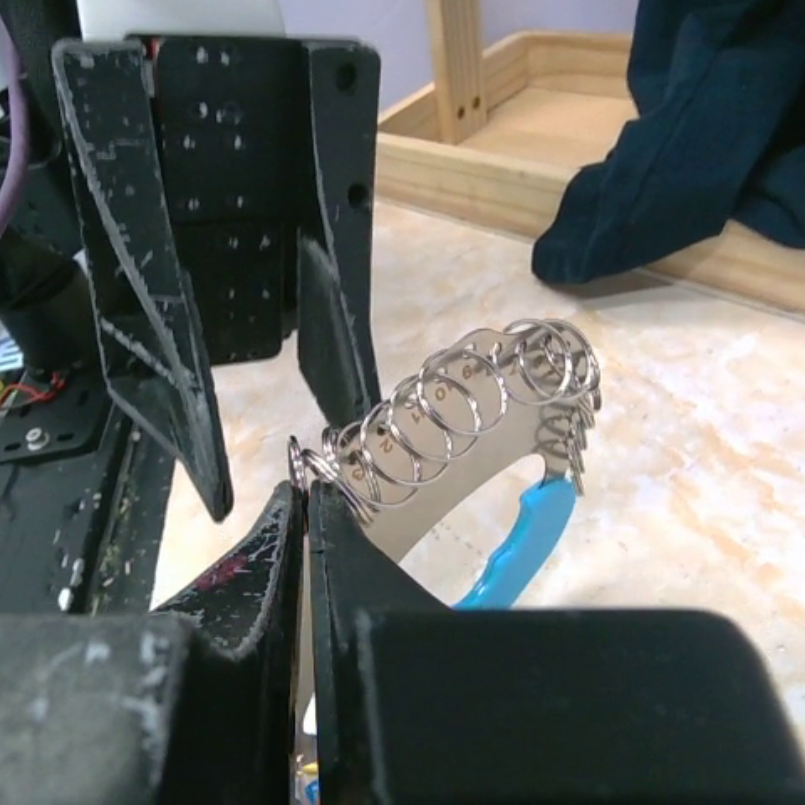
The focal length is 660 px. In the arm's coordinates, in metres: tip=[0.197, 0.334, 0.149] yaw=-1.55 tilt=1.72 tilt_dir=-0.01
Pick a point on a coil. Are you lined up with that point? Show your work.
Coil: pixel (540, 361)
Going straight down, the gripper lands at: (390, 740)
Error right in the image: about 0.061 m
Error up in the image: about 0.041 m
Image right, in the arm's axes = (cos(yaw), sin(yaw)) = (cos(-1.55), sin(-1.55)) = (0.021, -1.000)
Image up, in the arm's axes = (-sin(yaw), cos(yaw)) = (1.000, 0.021)
Move = error right * image right + error up * image up = 0.061 * (0.021, -1.000) + 0.041 * (1.000, 0.021) = (0.042, -0.060) m
New position = tip + move = (0.197, 0.334) + (0.042, -0.060) = (0.239, 0.274) m
Length of the move = sqrt(0.042^2 + (-0.060)^2) = 0.073 m
Lined up (within 0.02 m)? 0.073 >= 0.02, so no
